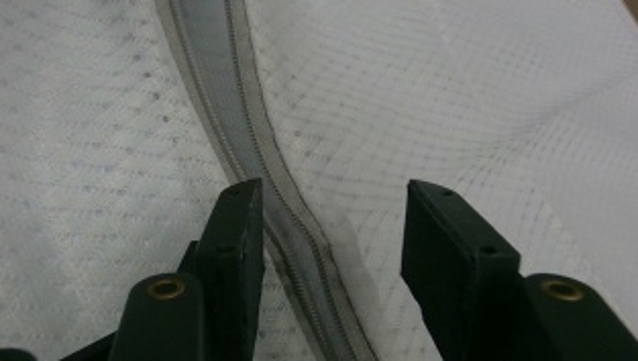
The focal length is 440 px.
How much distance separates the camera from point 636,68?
29.9cm

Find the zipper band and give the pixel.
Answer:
[217, 96]

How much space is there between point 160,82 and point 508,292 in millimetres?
98

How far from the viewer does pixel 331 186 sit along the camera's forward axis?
5.30 inches

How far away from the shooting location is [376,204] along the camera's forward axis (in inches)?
5.56

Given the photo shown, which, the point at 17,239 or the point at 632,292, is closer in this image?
the point at 17,239

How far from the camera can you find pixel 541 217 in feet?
0.608

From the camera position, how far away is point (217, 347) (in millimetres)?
70

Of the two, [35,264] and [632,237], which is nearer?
[35,264]

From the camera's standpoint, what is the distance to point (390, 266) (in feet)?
0.429

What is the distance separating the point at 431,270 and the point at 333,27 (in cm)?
10.9

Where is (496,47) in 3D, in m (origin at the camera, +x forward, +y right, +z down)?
(0.218, 0.085, -0.064)

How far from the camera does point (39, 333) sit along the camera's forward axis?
86 millimetres

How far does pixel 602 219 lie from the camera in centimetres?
20.9

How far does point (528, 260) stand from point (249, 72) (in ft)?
0.408

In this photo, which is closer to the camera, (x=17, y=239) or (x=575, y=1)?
(x=17, y=239)

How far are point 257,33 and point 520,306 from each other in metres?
0.112

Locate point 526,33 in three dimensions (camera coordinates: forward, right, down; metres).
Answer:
(0.240, 0.109, -0.077)
